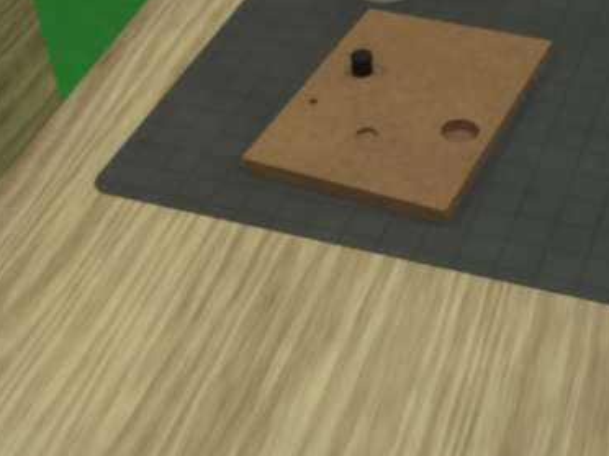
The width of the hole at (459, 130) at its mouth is 1 in.
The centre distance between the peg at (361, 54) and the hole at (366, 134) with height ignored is 3 in.
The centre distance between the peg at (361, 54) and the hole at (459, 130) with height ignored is 4 in.
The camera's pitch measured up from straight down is 48°.
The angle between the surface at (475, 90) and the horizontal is 0°.
